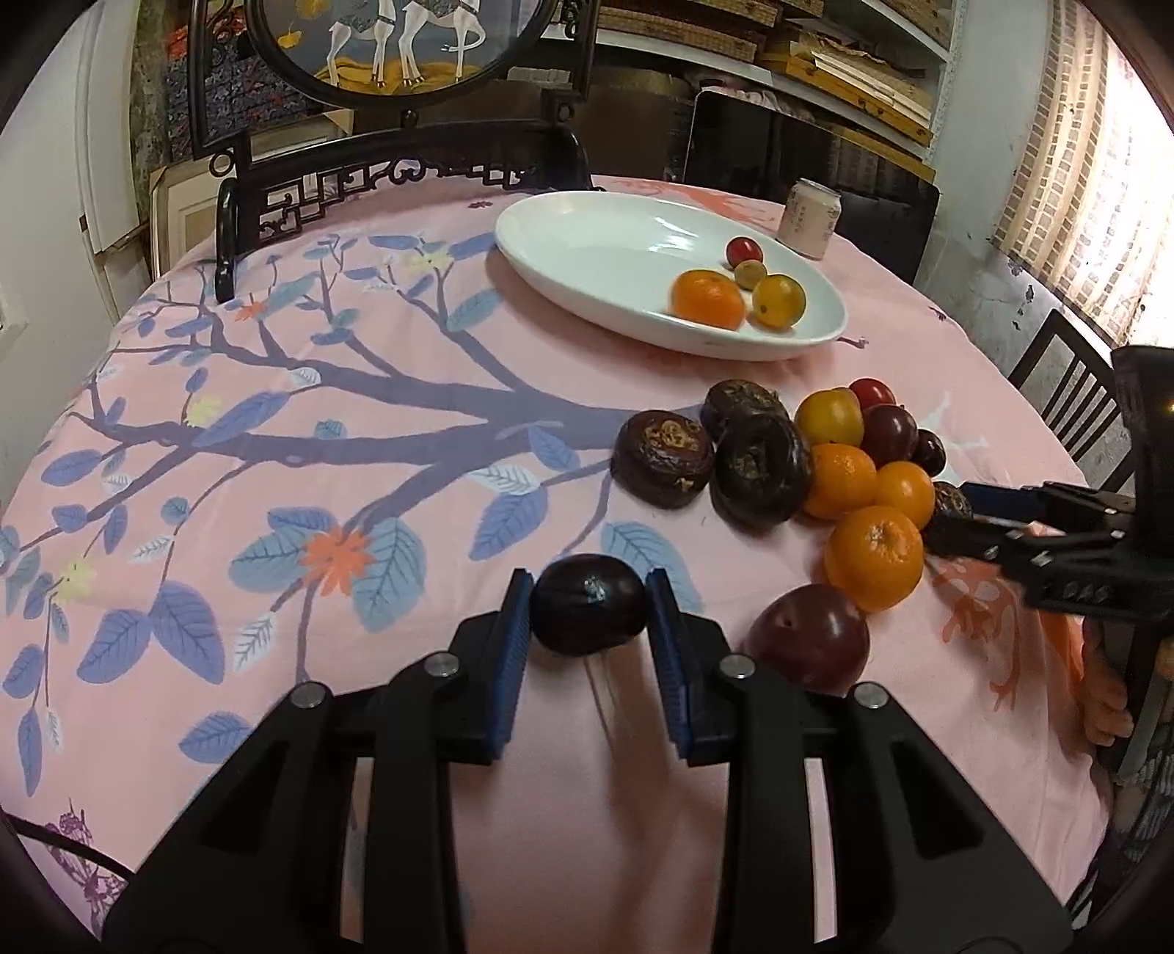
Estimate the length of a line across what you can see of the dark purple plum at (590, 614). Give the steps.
Physical size ≈ 2.6 cm
Endpoints: (571, 555), (602, 651)
Size in pixels = √((602 - 571)² + (651 - 555)²) = 101 px
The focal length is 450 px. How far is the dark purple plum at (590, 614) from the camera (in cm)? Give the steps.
Depth = focal length × physical size / size in pixels = 450 × 2.6 / 101 = 11.6 cm
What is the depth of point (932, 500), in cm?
16.3
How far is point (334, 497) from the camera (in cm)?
15.3
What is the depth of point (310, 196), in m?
0.30
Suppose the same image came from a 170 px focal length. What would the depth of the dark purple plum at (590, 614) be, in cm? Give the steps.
Depth = focal length × physical size / size in pixels = 170 × 2.6 / 101 = 4.4 cm
